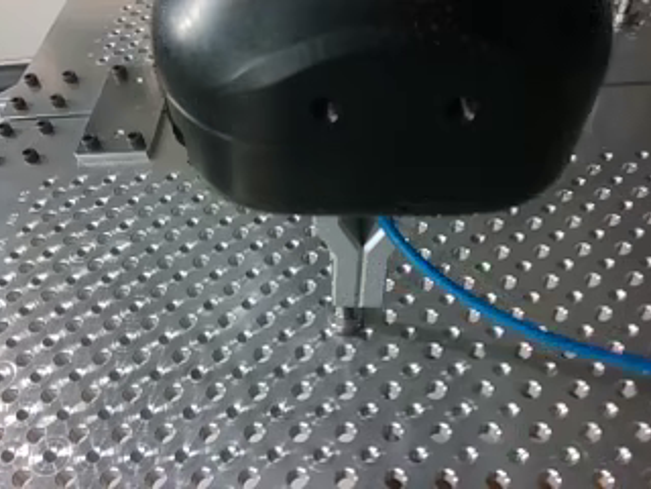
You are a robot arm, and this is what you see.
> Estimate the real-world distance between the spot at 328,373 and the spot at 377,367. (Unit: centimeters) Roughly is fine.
Somewhere around 2 centimeters.
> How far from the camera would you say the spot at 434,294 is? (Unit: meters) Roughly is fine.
Depth: 0.31 meters.
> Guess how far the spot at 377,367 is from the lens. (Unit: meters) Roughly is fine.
0.28 meters.
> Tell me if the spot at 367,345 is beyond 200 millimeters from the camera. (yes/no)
Yes
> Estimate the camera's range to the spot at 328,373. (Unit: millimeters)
It's about 286 millimeters away.
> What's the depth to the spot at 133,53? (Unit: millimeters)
Around 487 millimeters.
